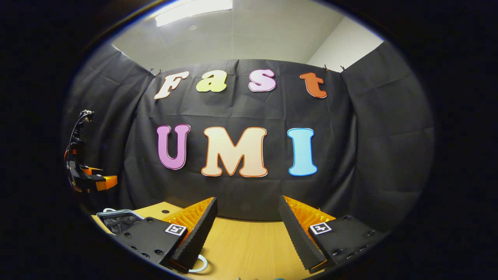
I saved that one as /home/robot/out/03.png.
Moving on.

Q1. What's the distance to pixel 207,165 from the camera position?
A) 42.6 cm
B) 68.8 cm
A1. B) 68.8 cm

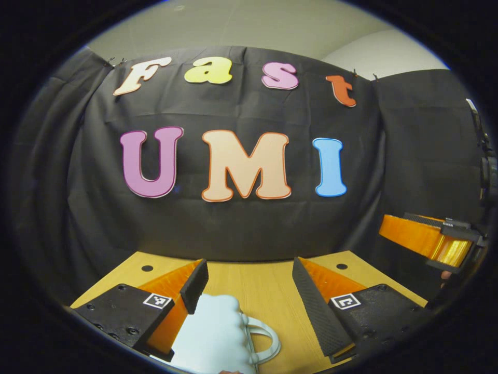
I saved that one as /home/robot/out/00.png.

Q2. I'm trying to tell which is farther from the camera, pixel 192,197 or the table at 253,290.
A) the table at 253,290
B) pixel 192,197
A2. B) pixel 192,197

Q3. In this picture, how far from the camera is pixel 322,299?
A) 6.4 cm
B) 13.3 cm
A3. A) 6.4 cm

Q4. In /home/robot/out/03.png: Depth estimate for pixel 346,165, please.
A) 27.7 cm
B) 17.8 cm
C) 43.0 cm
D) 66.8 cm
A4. D) 66.8 cm

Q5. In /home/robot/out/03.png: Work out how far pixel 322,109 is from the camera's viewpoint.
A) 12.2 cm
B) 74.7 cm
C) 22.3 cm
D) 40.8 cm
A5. B) 74.7 cm

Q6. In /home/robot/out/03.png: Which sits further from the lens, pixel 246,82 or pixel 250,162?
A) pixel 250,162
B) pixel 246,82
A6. B) pixel 246,82

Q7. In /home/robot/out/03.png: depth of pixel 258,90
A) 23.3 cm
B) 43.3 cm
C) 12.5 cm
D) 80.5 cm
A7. D) 80.5 cm

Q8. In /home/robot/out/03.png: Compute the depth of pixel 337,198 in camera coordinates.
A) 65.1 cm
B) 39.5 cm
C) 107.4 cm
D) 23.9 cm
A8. A) 65.1 cm

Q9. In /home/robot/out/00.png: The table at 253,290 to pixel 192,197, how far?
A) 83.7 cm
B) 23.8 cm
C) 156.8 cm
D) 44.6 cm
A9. D) 44.6 cm

